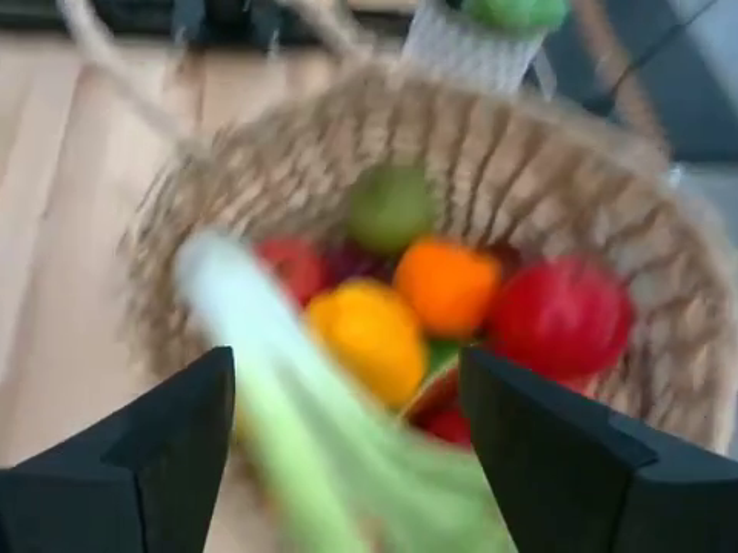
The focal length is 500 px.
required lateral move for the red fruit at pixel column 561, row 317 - right
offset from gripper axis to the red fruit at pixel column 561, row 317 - 14 cm right, 7 cm down
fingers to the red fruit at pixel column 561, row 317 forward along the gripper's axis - 18 cm
